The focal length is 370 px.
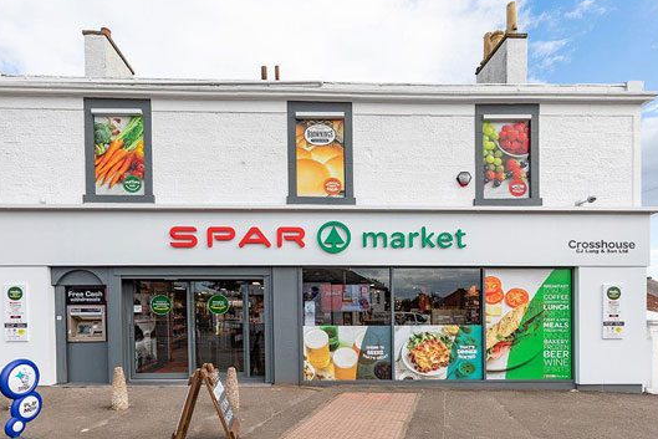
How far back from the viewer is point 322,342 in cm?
831

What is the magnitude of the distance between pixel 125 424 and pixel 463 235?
715 centimetres

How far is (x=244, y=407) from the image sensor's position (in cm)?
685

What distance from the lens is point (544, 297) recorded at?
8.30m

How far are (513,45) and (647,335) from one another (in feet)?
23.2

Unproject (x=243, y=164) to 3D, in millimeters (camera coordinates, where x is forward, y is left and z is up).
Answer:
(8228, 1895, 1213)

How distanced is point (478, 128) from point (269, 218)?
198 inches

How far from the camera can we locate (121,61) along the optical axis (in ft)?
30.6

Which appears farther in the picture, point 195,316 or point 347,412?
point 195,316

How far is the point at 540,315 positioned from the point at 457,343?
1935 mm

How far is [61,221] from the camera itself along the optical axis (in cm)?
791

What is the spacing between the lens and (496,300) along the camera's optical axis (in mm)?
8301

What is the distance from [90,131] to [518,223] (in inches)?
374

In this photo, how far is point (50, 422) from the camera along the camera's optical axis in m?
6.20

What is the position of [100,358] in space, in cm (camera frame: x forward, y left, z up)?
(817, 496, -302)

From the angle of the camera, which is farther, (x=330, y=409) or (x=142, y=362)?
(x=142, y=362)

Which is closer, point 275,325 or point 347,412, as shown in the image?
point 347,412

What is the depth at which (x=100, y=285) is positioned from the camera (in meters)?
8.16

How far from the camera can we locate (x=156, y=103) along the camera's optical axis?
8.11 metres

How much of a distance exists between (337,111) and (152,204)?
4481 mm

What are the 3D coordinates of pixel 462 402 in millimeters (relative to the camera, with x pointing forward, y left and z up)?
(7351, -2577, -3535)
